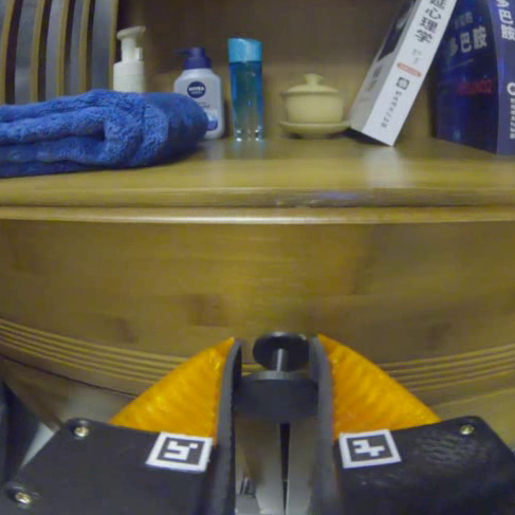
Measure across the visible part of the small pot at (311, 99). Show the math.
Actual size ≈ 6.5 cm
Edges: (283, 98), (343, 98)
Size in the image = 343 − 283 = 60 px
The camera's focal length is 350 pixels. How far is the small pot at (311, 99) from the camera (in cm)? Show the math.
Distance from the camera = focal length × actual size ÷ size in the image = 350 × 6.5 ÷ 60 = 37.9 cm
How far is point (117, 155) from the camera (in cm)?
20.1
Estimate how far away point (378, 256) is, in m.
0.129
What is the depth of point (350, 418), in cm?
8.4
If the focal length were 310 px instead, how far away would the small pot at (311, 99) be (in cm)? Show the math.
Distance from the camera = focal length × actual size ÷ size in the image = 310 × 6.5 ÷ 60 = 33.6 cm
